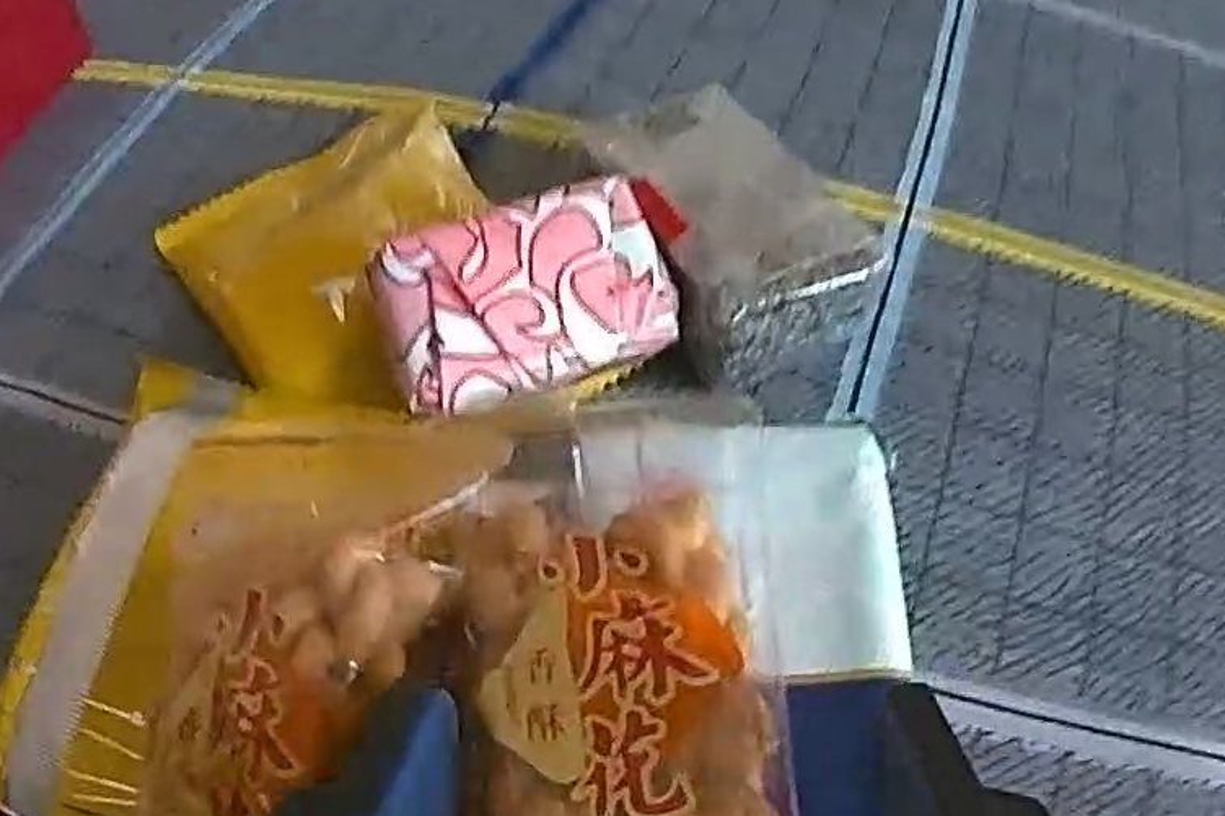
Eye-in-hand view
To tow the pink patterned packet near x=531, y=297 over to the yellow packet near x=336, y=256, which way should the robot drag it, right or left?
Left.
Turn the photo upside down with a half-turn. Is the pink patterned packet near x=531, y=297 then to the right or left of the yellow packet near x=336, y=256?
Left.
